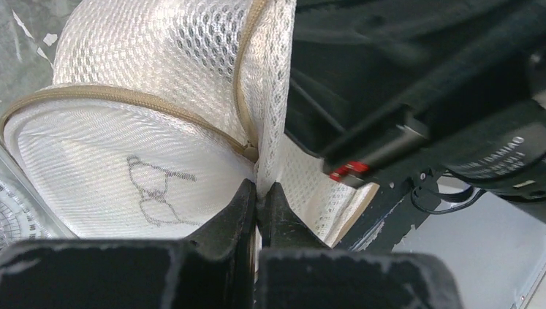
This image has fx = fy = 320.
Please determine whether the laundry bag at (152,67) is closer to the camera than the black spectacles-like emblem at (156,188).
Yes.
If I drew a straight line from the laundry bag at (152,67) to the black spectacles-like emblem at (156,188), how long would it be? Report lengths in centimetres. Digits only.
6.0
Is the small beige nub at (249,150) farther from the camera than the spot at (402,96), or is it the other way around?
small beige nub at (249,150)
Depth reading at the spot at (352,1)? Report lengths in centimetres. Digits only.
10.7
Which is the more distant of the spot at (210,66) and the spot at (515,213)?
spot at (515,213)
